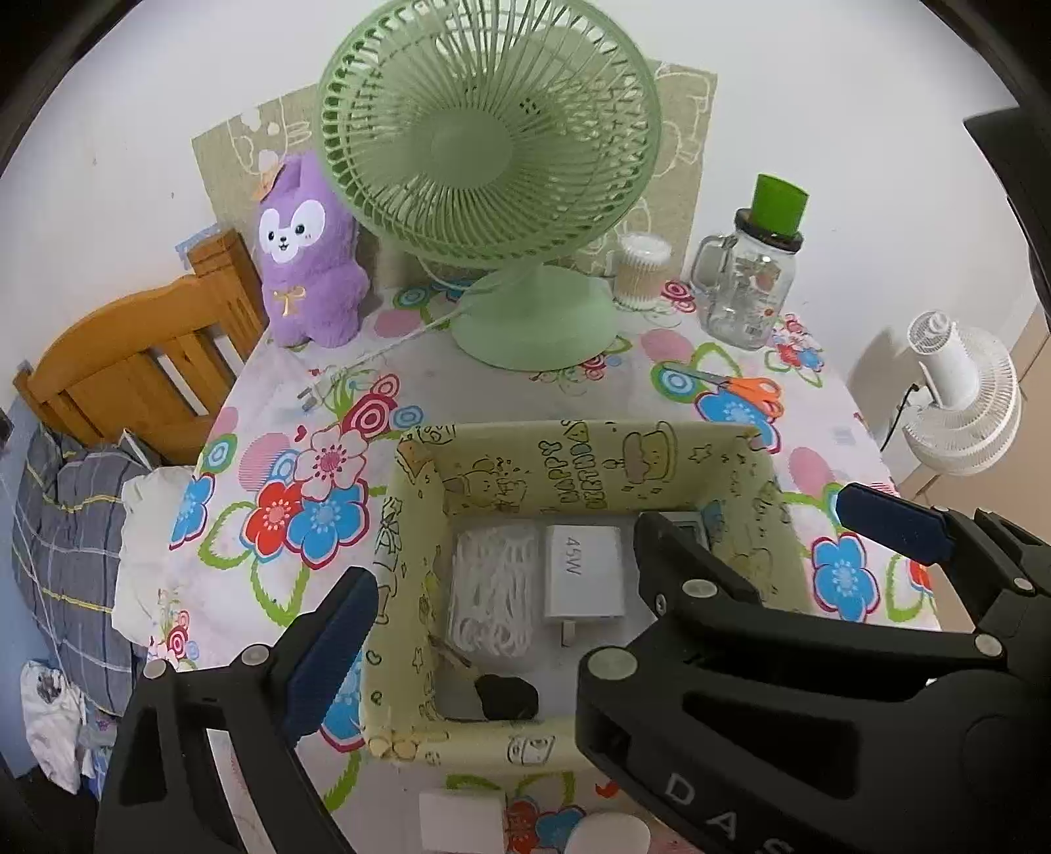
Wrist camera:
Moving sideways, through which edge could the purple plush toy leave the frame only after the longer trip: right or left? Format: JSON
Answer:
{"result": "right"}
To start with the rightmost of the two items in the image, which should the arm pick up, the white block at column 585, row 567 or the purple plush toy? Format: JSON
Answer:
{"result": "the white block"}
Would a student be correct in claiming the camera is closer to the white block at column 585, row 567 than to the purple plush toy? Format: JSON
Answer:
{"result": "yes"}
